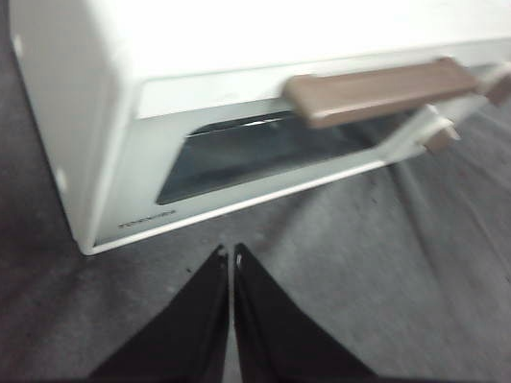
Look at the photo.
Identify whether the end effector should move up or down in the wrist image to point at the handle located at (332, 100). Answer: up
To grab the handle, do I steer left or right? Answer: right
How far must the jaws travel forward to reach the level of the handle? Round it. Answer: 10 centimeters
